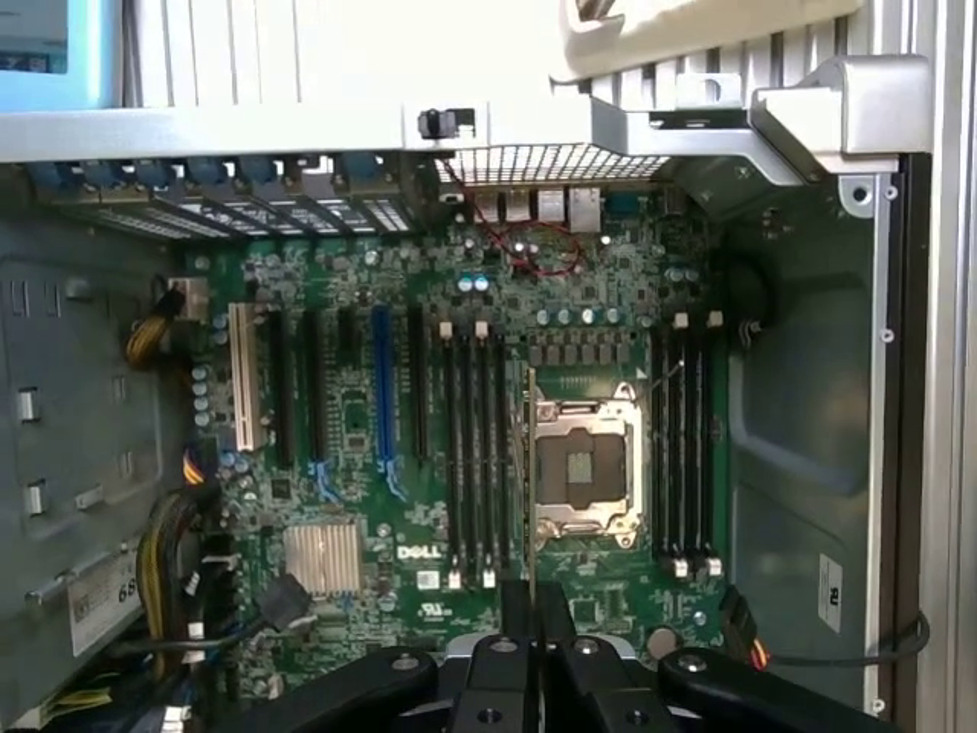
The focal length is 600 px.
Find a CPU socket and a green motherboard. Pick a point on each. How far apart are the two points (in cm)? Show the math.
CPU socket: pixel (588, 442), depth ≈ 36.6 cm
Green motherboard: pixel (385, 484), depth ≈ 36.8 cm
Gap across the image ≈ 12.7 cm
Depth gap = 36.8 − 36.6 = 0.2 cm
Straight-line distance = √(gap across the image² + depth gap²) = √(12.7² + 0.2²) = 12.7 cm
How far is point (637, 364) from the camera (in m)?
0.364
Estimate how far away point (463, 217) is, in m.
0.347
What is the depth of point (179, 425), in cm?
35.2
